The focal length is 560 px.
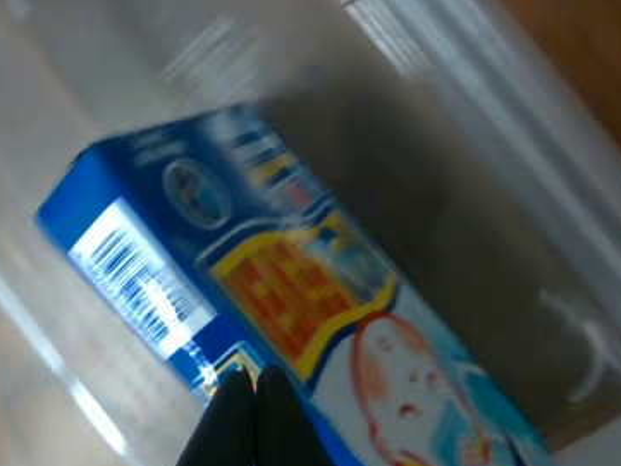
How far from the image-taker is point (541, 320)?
222 mm

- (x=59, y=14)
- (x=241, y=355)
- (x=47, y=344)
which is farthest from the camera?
(x=47, y=344)

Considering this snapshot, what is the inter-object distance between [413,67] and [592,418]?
0.493ft

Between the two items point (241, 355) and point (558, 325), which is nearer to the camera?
point (241, 355)

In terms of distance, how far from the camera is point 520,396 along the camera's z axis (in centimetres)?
22.8

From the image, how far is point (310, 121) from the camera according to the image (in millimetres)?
216

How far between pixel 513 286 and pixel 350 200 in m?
0.069

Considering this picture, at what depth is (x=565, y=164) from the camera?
21.0 cm

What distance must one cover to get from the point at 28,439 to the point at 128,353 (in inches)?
2.87

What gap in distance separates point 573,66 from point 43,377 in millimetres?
256

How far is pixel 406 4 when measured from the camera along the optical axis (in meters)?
0.204

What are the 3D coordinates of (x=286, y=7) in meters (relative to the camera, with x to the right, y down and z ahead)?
(-0.009, -0.086, 0.209)

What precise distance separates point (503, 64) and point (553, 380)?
12.1cm

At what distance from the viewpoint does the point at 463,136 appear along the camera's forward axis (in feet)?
0.694

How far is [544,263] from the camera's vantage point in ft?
0.714

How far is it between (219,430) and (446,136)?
166mm

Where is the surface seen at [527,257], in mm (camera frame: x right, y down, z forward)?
(80, 9, 218)

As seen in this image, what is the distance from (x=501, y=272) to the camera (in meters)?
0.220

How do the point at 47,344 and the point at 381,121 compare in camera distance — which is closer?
the point at 381,121

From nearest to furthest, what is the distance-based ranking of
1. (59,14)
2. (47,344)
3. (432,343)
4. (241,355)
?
(241,355)
(432,343)
(59,14)
(47,344)

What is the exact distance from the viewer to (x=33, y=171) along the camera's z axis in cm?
23.3

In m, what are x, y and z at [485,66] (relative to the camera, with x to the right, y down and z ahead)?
(0.063, -0.060, 0.206)
